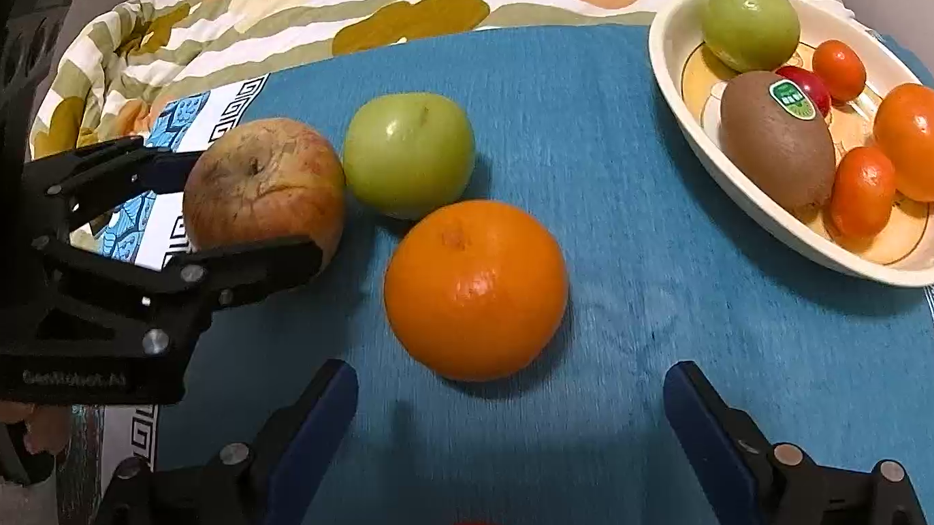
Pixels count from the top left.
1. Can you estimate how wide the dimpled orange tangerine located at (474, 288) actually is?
54 mm
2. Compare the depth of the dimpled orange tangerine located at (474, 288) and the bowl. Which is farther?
the bowl
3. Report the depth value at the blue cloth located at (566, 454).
129 mm
